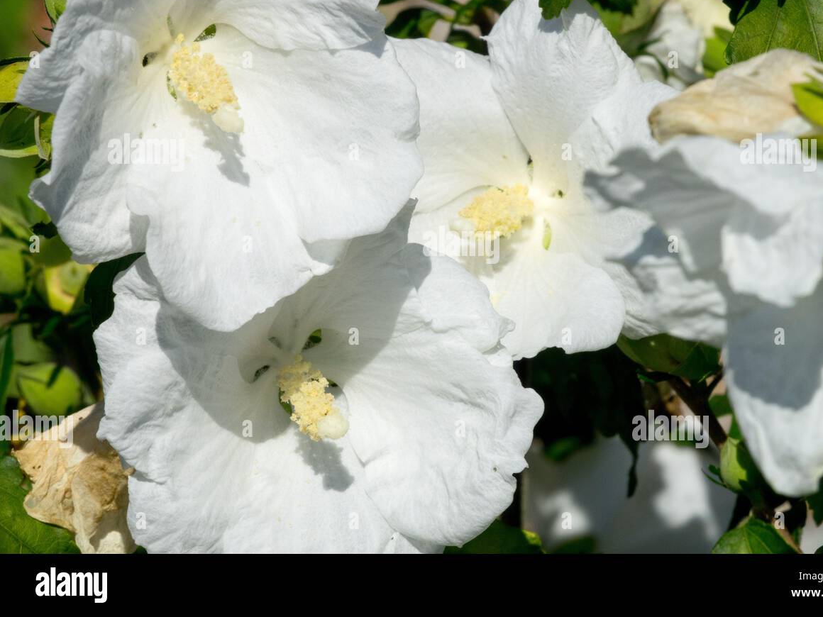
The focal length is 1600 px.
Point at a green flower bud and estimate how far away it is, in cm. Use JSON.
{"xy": [49, 388], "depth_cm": 39.8}
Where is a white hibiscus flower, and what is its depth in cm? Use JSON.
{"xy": [347, 427], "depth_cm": 34.3}
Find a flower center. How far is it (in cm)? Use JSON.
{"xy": [205, 85], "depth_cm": 33.2}
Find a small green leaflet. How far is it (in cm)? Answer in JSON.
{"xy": [819, 19], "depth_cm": 34.7}
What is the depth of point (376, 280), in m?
0.335
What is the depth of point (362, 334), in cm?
34.8
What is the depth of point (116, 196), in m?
0.319
